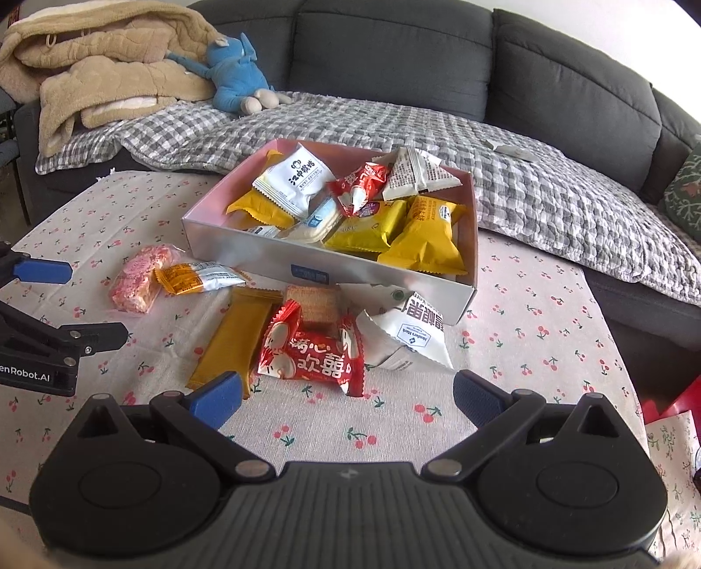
[INFO] farther from lens, the box or the red snack pack at pixel (354, 190): The red snack pack
[INFO] the red snack pack at pixel (354, 190) span: 0.056 metres
[INFO] the red snack pack at pixel (354, 190) physical width: 0.032 metres
